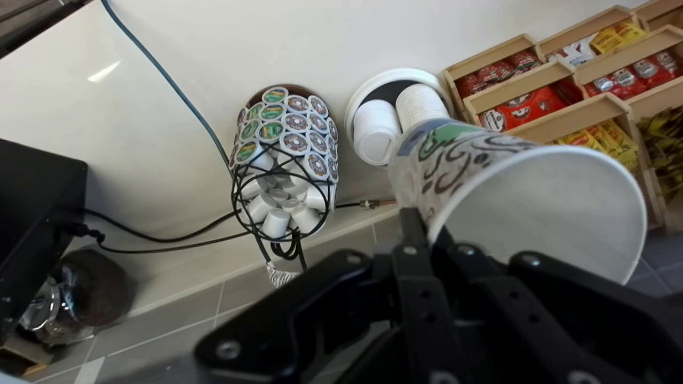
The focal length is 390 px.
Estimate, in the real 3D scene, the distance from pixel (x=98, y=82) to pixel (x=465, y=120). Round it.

70 cm

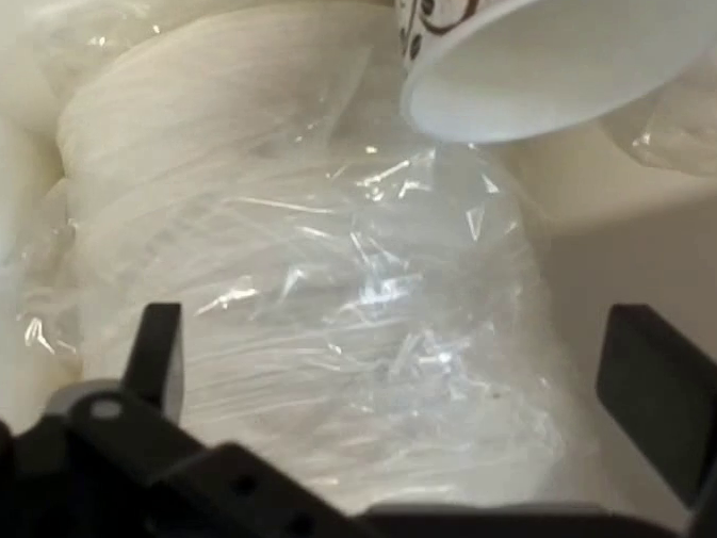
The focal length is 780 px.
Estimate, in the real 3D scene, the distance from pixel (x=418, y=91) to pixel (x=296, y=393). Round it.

12 cm

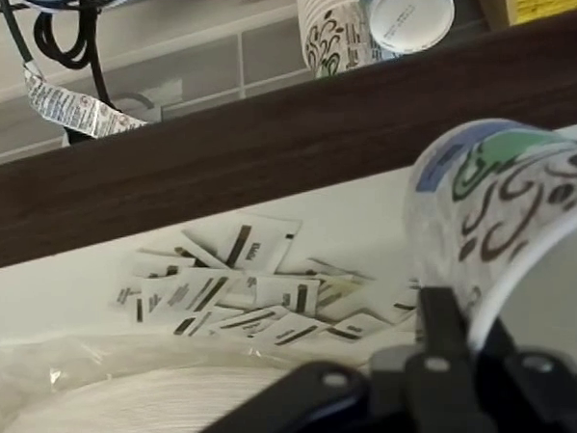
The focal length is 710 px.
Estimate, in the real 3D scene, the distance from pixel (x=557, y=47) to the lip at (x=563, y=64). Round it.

1 cm

